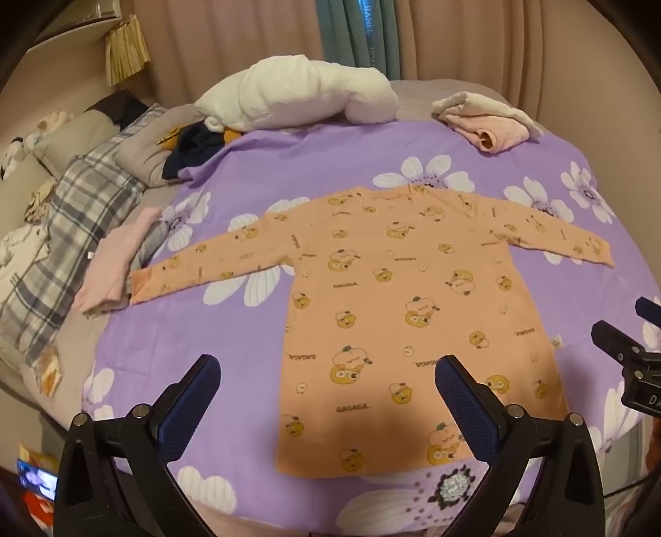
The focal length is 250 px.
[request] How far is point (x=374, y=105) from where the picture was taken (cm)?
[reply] Roughly 48.1 centimeters from the viewpoint.
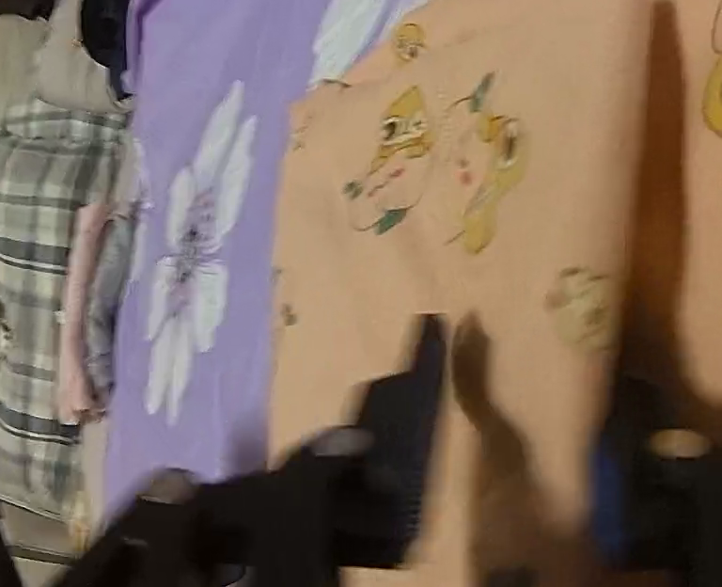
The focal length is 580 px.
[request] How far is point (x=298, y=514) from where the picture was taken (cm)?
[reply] Roughly 7.4 centimeters from the viewpoint.
